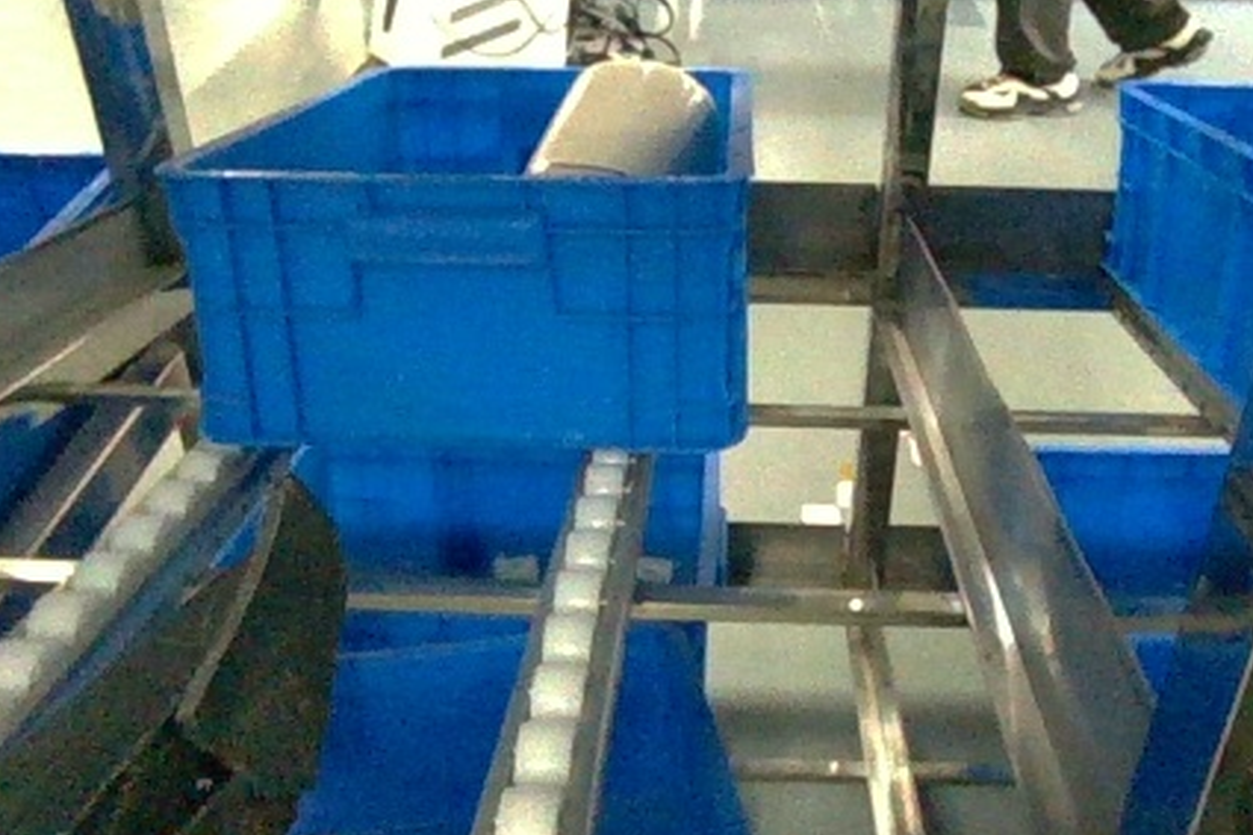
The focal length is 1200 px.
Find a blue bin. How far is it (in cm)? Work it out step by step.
Location: (399, 296)
Opposite edges: (190, 259), (744, 259)
Size in pixels = 744 - 190 = 554 px
Actual size ≈ 30.2 cm
Depth = focal length · actual size / size in pixels = 1200 · 30.2 / 554 = 65.4 cm
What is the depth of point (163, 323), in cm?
99.9
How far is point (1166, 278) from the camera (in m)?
0.899
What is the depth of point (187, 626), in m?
0.083
